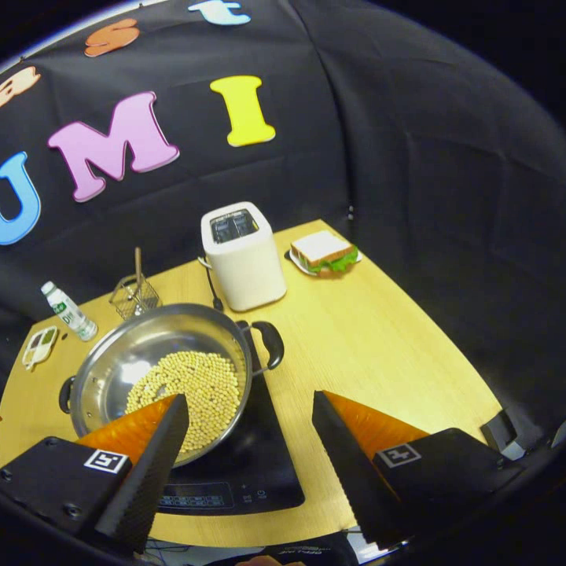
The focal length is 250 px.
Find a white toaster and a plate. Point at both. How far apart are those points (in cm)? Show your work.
White toaster: at (243, 259), depth ~ 42.5 cm
Plate: at (294, 259), depth ~ 58.4 cm
Offset across the image ~ 12.1 cm
Depth offset = 58.4 - 42.5 = 15.9 cm
Total distance = sqrt(offset across the image**2 + depth offset**2) = sqrt(12.1**2 + 15.9**2) = 20.0 cm
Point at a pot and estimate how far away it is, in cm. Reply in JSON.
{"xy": [135, 354], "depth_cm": 38.4}
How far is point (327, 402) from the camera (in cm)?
12.3
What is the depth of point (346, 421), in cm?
10.0
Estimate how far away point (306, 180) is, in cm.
81.0
